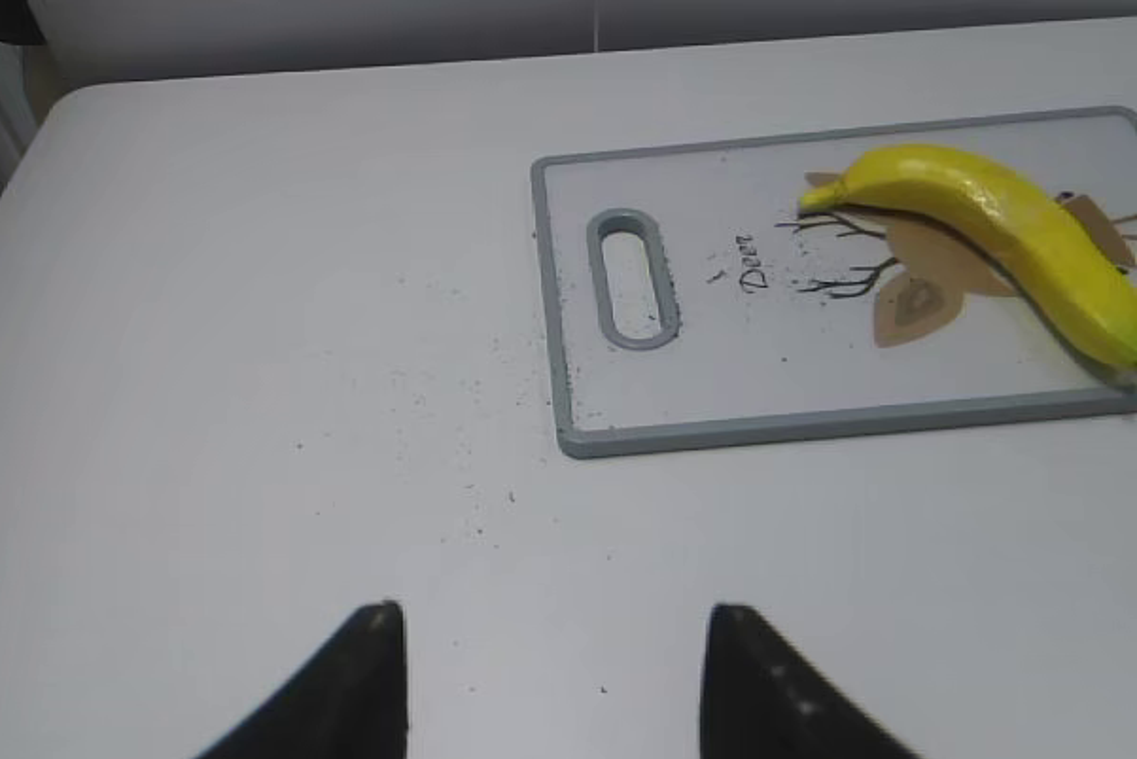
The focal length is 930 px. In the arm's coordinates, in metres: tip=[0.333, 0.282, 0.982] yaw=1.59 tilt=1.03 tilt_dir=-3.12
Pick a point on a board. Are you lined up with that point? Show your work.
Board: at (683, 402)
Where the gripper would land if lowered vertically: below the image
Offset right in the image ≈ 0.062 m
Offset up in the image ≈ 0.229 m
Image right, in the arm's axes = (cos(yaw), sin(yaw)) = (cos(1.59), sin(1.59)) = (-0.019, 1.000)
Image up, in the arm's axes = (-sin(yaw), cos(yaw)) = (-1.000, -0.019)
Move = offset right × image right + offset up × image up = 0.062 × (-0.019, 1.000) + 0.229 × (-1.000, -0.019) = (-0.230, 0.058) m
Target = tip + move = (0.333, 0.282) + (-0.230, 0.058) = (0.103, 0.340) m
Distance to move = √((-0.230)² + 0.058²) = 0.237 m
Lined up (within 0.02 m)? 0.237 ≥ 0.02, so no
